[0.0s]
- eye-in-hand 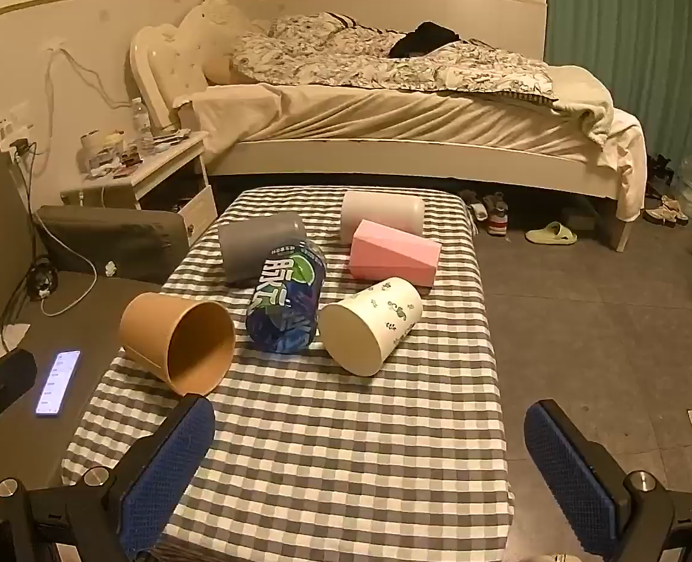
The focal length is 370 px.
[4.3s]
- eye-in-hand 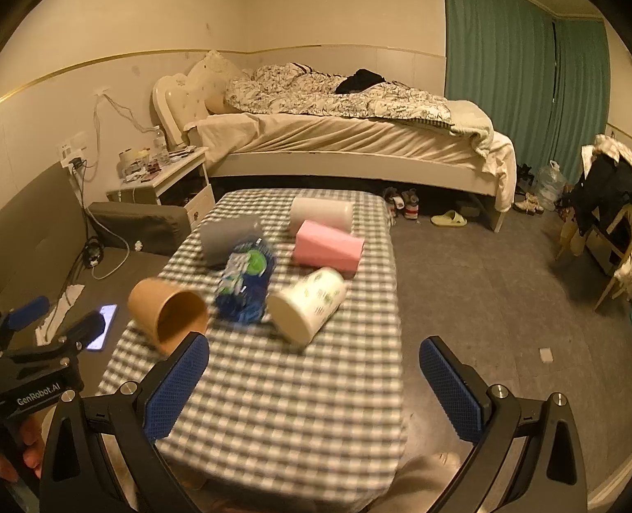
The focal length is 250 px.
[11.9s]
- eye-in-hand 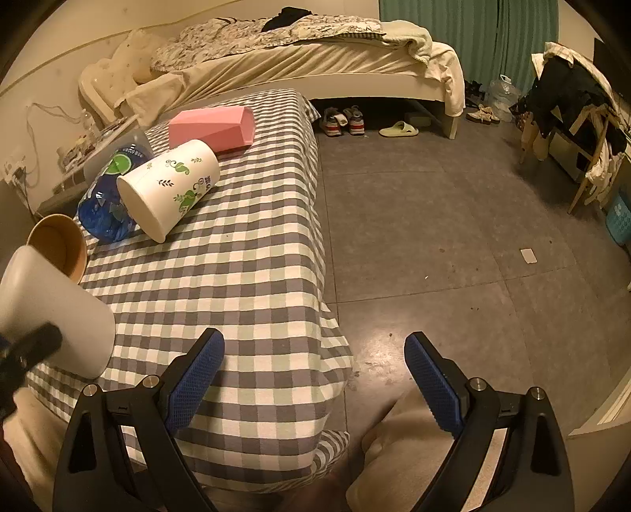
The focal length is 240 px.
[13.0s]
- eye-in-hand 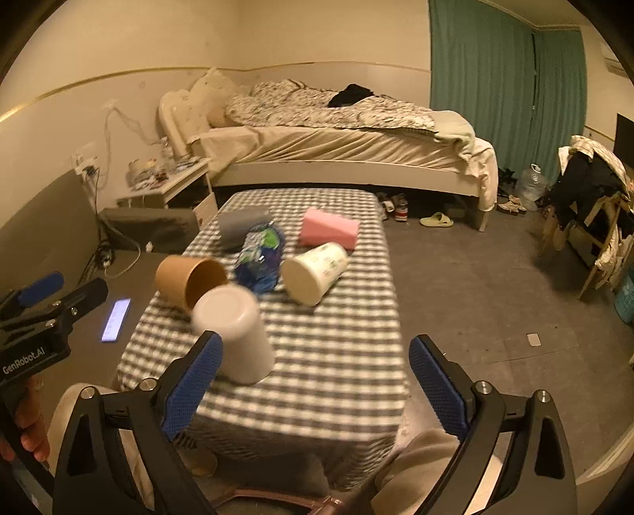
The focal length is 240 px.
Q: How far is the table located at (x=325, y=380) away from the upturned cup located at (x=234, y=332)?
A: A string stretched from the table located at (x=325, y=380) to the upturned cup located at (x=234, y=332) would measure 122 millimetres.
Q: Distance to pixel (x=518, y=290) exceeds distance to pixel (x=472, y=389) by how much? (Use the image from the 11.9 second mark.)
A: The extra depth of pixel (x=518, y=290) over pixel (x=472, y=389) is 576 millimetres.
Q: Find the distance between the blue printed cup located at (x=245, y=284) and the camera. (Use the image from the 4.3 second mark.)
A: The camera sees the blue printed cup located at (x=245, y=284) at a depth of 289 millimetres.
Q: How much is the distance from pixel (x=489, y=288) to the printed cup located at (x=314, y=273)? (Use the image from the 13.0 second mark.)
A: As the crow flies, pixel (x=489, y=288) to the printed cup located at (x=314, y=273) is 1139 millimetres.
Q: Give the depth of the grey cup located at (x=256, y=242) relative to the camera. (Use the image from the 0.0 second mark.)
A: The camera is separated from the grey cup located at (x=256, y=242) by 420 millimetres.
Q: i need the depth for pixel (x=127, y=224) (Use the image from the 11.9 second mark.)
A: The photo places pixel (x=127, y=224) at a depth of 189 millimetres.
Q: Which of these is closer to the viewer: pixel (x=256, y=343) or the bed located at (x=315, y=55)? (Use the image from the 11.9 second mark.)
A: Looking at pixel (x=256, y=343) and the bed located at (x=315, y=55), what sits nearer the lens is pixel (x=256, y=343).
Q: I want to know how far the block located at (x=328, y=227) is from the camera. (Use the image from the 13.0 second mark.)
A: The block located at (x=328, y=227) sits 409 millimetres from the camera.
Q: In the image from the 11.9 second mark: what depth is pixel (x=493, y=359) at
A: The scene depth at pixel (x=493, y=359) is 539 millimetres.
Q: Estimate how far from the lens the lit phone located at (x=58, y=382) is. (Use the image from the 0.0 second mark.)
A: The distance between the lens and the lit phone located at (x=58, y=382) is 557 millimetres.
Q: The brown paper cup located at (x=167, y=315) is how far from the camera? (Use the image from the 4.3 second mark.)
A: The photo places the brown paper cup located at (x=167, y=315) at a depth of 320 millimetres.
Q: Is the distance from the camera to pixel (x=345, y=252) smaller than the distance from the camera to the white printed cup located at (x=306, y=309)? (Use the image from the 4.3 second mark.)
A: no
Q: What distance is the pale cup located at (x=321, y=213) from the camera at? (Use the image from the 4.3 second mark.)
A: The photo places the pale cup located at (x=321, y=213) at a depth of 412 millimetres.
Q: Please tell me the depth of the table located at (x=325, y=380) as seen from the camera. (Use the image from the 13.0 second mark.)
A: The table located at (x=325, y=380) lies at roughly 257 millimetres from the camera.
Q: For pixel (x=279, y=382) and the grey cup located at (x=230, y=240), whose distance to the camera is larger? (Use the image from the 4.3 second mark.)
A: Depth comparison of pixel (x=279, y=382) and the grey cup located at (x=230, y=240): the farther is the grey cup located at (x=230, y=240).
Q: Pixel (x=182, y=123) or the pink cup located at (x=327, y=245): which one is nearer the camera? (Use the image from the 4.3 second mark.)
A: Of pixel (x=182, y=123) and the pink cup located at (x=327, y=245), the one in front from the camera's view is the pink cup located at (x=327, y=245).
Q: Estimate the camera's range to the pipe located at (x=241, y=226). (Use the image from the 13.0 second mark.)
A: From where the picture was taken, the pipe located at (x=241, y=226) is about 421 millimetres away.
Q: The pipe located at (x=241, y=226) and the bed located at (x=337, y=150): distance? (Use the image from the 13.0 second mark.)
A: From the pipe located at (x=241, y=226) to the bed located at (x=337, y=150) it is 1050 millimetres.
